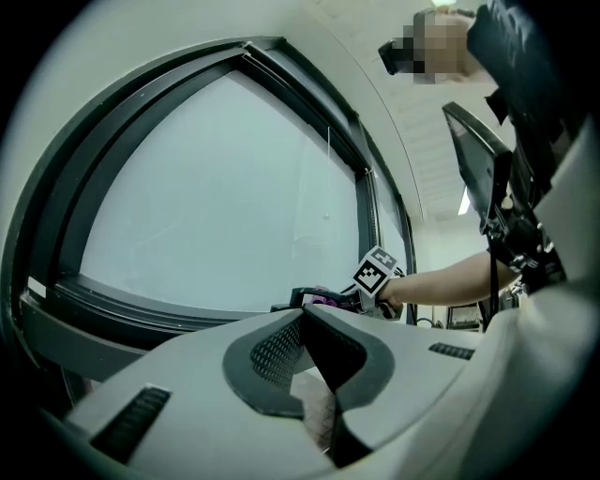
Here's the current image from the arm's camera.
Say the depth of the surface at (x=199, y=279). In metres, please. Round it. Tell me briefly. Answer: The surface at (x=199, y=279) lies at roughly 0.21 metres from the camera.
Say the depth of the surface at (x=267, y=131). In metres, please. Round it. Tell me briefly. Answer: The surface at (x=267, y=131) lies at roughly 0.36 metres from the camera.
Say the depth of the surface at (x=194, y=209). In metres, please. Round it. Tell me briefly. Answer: The surface at (x=194, y=209) lies at roughly 0.22 metres from the camera.
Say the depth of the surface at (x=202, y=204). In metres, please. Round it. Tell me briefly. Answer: The surface at (x=202, y=204) lies at roughly 0.23 metres from the camera.
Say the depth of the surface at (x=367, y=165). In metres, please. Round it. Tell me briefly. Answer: The surface at (x=367, y=165) lies at roughly 0.70 metres from the camera.
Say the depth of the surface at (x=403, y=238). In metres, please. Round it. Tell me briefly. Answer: The surface at (x=403, y=238) lies at roughly 1.66 metres from the camera.
